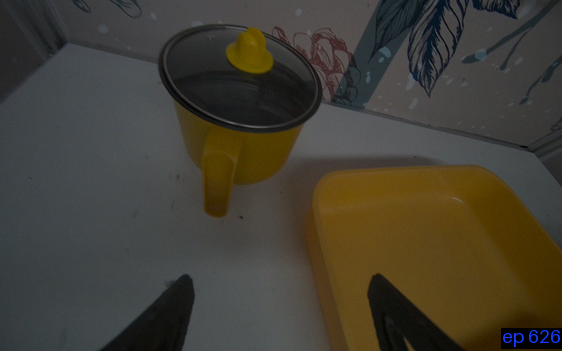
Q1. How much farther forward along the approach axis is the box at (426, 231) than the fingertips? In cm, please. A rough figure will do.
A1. 18

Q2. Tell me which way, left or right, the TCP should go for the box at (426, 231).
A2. right

